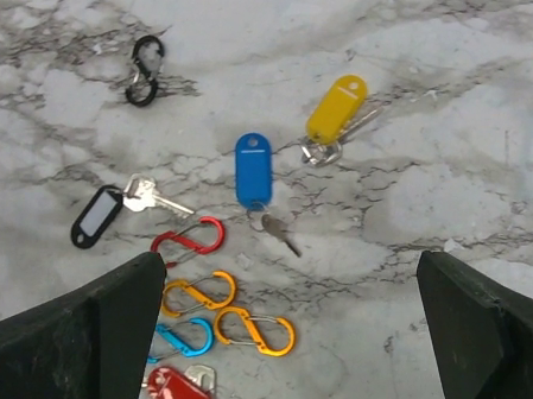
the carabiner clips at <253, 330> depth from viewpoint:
10.8 inches
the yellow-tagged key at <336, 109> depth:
11.3 inches
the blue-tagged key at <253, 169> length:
1.9 inches
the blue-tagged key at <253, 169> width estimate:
0.9 inches
